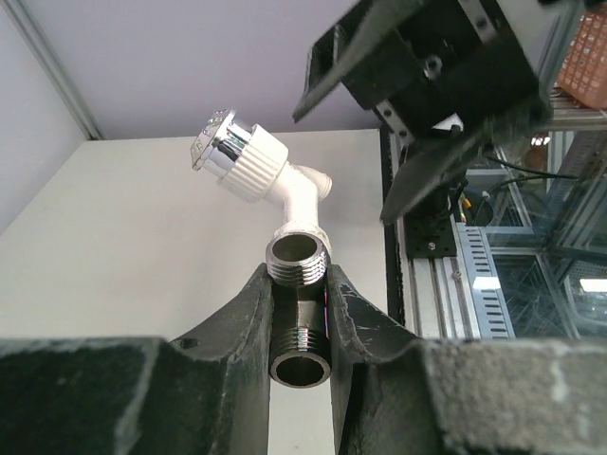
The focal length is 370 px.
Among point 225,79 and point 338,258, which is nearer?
point 338,258

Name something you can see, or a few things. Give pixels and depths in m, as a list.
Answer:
- short dark-grey metal fitting (300,313): 0.128 m

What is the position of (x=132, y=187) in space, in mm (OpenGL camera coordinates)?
(-352, 83, -742)

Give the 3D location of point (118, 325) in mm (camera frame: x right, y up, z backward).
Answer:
(-267, -138, -520)

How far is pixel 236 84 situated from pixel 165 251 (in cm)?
41.3

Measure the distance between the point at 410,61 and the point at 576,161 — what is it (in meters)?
0.617

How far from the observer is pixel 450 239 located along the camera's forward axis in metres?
0.544

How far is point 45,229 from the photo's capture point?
68.2 cm

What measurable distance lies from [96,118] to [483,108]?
3.111 ft

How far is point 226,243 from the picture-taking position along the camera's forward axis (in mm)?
605

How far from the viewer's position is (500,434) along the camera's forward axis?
0.030m

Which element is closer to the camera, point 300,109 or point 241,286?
point 300,109

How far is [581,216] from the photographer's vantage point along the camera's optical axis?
0.585m

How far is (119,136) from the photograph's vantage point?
0.941 m

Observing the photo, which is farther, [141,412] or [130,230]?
[130,230]

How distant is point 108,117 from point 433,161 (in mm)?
905

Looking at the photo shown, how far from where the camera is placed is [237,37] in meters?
0.733

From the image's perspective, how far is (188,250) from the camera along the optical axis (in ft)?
1.978
